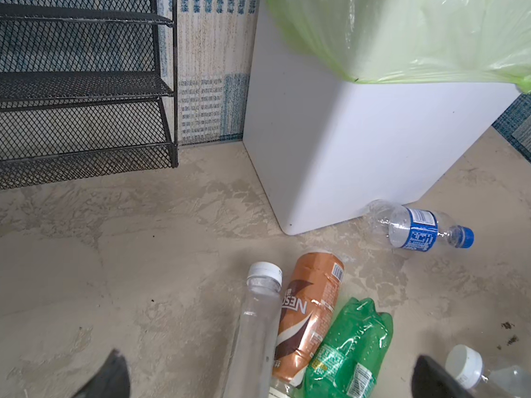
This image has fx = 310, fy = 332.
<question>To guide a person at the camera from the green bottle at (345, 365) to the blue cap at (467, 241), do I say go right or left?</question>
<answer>right</answer>
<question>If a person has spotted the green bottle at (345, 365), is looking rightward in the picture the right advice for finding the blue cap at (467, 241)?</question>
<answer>yes</answer>
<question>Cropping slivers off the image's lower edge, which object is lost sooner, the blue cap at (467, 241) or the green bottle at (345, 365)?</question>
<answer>the green bottle</answer>
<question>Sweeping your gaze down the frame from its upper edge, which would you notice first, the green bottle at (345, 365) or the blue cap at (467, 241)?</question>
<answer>the blue cap</answer>
